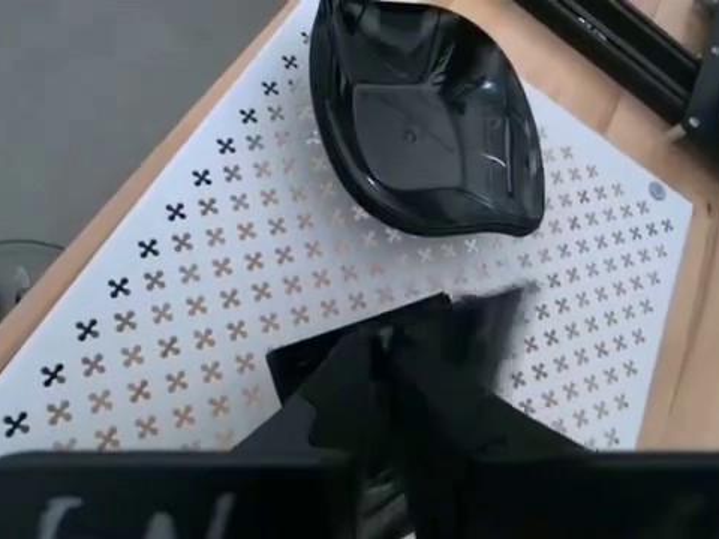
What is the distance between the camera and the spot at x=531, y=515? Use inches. 1.7
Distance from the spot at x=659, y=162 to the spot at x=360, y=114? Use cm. 42.1
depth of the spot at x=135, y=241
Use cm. 15.1
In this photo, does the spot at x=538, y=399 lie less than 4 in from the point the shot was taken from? No.
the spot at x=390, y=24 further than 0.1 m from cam Yes.
